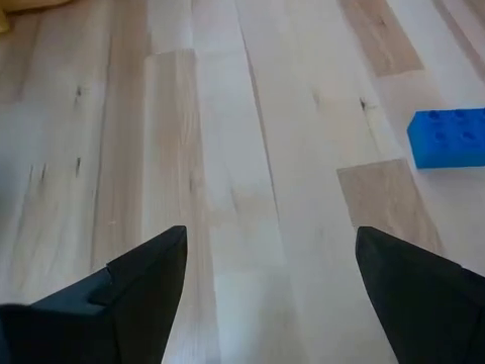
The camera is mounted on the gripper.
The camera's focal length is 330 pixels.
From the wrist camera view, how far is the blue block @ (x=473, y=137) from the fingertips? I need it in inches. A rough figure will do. about 6 inches
